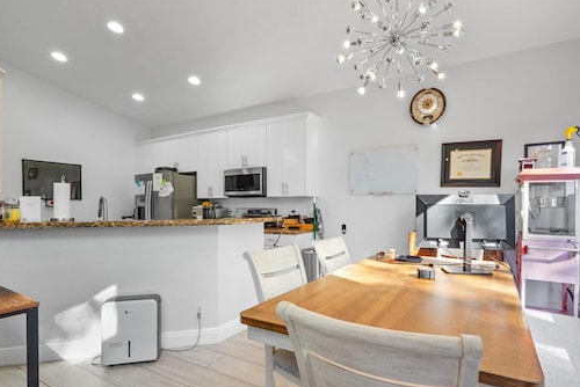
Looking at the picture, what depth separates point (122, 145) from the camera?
555 centimetres

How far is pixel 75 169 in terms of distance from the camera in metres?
4.93

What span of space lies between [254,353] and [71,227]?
1.65m

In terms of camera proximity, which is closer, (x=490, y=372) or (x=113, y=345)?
(x=490, y=372)

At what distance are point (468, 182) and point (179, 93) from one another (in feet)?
12.9

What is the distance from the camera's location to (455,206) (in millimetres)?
2871

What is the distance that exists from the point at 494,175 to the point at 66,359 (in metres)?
4.05

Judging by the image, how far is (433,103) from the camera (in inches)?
137

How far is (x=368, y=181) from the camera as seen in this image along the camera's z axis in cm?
383

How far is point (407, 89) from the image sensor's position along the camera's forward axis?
3.64 metres

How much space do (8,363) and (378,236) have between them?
11.6 feet

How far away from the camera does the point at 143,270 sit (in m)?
2.44

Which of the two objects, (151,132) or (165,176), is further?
(151,132)

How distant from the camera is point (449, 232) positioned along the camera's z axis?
2.88 meters

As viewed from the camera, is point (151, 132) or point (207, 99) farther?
point (151, 132)

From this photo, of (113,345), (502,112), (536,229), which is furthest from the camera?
(502,112)

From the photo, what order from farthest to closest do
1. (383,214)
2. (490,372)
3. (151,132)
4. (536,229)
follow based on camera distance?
(151,132)
(383,214)
(536,229)
(490,372)

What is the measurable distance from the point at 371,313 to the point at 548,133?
2.98 metres

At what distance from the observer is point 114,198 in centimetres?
541

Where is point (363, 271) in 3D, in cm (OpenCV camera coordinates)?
(42, 45, 176)

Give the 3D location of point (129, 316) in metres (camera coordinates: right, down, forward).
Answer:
(-1.14, 0.88, 2.18)

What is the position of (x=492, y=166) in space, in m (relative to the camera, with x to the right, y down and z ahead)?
(2.03, -0.26, 3.18)

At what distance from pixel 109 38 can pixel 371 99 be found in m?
3.08
